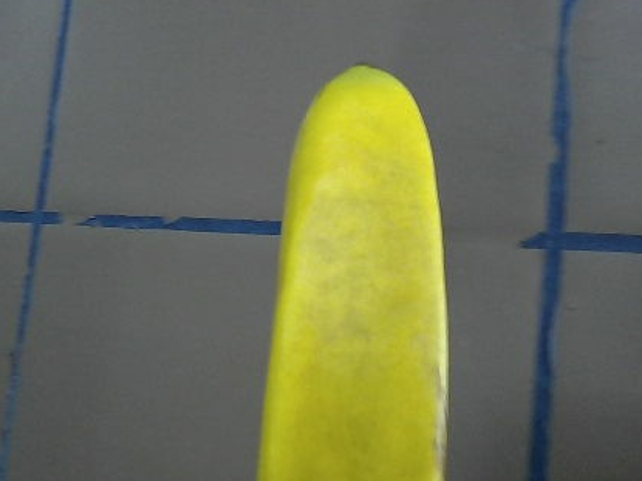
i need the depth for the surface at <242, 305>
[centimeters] Close to 48.7 cm.
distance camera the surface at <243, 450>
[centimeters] Somewhere near 46.8 cm.
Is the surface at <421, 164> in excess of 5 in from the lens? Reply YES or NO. YES
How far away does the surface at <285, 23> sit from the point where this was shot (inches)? Depth: 20.2 in.
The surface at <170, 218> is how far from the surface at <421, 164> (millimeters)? It's about 387 mm.
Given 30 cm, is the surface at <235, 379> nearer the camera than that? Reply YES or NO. NO
